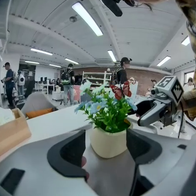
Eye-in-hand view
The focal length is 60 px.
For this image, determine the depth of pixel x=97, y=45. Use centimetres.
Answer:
248.2 centimetres
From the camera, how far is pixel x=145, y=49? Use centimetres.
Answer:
198.3 centimetres
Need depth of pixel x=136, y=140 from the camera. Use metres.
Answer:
0.065 metres
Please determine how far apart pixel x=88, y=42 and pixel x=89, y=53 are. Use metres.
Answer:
0.938 metres
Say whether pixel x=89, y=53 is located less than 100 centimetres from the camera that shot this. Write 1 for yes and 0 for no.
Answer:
0
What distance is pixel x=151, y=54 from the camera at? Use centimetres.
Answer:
224.2 centimetres
